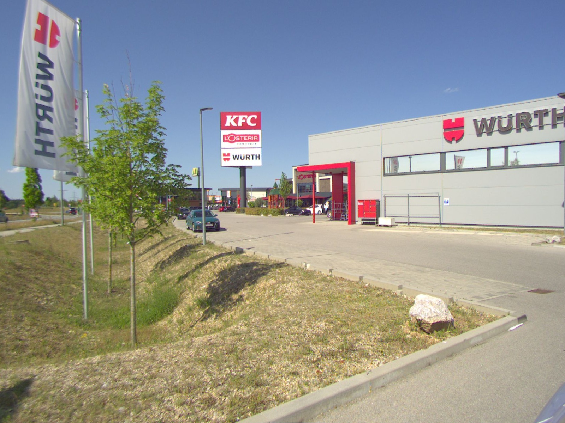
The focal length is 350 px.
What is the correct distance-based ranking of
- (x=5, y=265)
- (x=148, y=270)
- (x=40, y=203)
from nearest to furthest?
1. (x=5, y=265)
2. (x=148, y=270)
3. (x=40, y=203)

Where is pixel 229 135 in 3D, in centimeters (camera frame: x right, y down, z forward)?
(-1041, -1449, 6949)

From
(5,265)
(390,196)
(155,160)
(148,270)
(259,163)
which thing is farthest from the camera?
(259,163)

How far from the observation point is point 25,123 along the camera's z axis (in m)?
8.81

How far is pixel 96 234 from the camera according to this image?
110ft

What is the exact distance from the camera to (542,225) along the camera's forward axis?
58.5 ft

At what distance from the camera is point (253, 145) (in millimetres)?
69576

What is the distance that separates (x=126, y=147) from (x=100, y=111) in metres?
1.13

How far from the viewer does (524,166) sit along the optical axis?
1817 centimetres

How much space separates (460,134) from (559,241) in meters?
9.89

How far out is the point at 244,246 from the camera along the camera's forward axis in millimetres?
14919

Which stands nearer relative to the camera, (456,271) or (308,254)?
(456,271)

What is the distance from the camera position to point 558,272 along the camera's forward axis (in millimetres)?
7902

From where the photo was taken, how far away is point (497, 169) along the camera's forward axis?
19.0m

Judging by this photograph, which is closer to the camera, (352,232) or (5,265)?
(5,265)

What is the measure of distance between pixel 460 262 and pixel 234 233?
1392 cm

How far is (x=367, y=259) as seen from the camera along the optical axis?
10.5 meters

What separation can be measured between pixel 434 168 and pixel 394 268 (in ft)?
47.2

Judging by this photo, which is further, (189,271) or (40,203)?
(40,203)

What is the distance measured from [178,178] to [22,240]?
13581 mm

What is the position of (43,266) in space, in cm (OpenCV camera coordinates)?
(-866, 192, 1312)

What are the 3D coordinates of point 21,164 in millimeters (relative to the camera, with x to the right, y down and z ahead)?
(-6403, -1104, 8859)

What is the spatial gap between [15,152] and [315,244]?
10.1m
